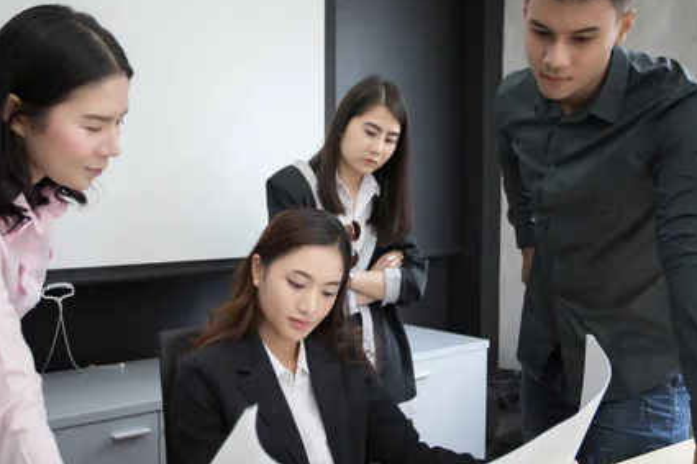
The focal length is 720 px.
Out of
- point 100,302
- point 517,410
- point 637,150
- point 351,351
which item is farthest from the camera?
point 517,410

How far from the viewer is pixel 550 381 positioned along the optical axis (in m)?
1.49

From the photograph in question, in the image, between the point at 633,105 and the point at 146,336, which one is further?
the point at 146,336

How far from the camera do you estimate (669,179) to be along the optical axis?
1.17 meters

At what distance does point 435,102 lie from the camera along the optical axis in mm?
3309

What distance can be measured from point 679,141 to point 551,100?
0.34 metres

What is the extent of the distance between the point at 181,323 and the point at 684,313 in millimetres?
1828

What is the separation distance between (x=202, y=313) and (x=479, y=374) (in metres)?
1.09

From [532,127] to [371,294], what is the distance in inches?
24.2

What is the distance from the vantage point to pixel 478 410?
283 centimetres

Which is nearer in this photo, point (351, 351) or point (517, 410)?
point (351, 351)

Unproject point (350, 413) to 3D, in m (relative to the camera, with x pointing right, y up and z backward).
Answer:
(0.00, -0.36, -1.43)

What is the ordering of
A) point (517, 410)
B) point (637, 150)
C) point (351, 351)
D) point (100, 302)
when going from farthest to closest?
1. point (517, 410)
2. point (100, 302)
3. point (351, 351)
4. point (637, 150)

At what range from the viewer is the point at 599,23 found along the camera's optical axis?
3.91ft

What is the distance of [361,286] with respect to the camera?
186cm

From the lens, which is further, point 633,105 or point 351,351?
point 351,351

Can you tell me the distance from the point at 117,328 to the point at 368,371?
3.84ft

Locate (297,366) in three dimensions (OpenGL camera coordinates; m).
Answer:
(-0.10, -0.27, -1.47)

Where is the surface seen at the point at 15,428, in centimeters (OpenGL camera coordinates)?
(-36, -21, -77)

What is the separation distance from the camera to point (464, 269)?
3.42 meters

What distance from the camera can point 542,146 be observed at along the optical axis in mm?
1476

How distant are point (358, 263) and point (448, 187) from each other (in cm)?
151

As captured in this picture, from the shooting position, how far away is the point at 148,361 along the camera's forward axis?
237cm
